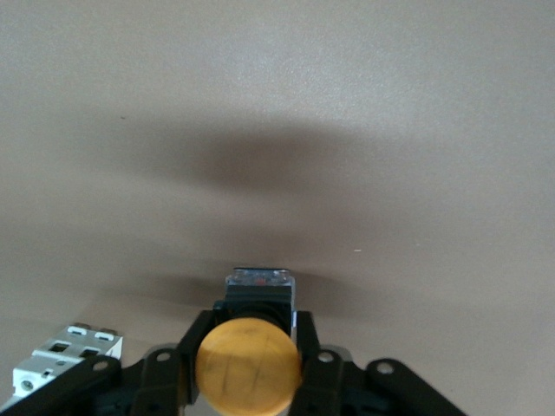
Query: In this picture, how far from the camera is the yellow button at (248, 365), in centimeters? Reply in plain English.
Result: Measured from the camera, the yellow button at (248, 365) is 11.9 centimeters away.
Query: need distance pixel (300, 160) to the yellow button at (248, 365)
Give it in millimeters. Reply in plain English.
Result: The real-world distance between pixel (300, 160) and the yellow button at (248, 365) is approximately 102 millimeters.
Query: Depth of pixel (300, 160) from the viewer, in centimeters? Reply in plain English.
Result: Pixel (300, 160) lies at roughly 17.7 centimeters from the camera.
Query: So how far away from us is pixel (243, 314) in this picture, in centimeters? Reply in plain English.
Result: The camera sees pixel (243, 314) at a depth of 13.9 centimeters.
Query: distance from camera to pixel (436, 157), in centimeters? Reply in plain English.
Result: Measured from the camera, pixel (436, 157) is 17.4 centimeters away.
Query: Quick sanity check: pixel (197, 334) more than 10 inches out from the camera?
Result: No.
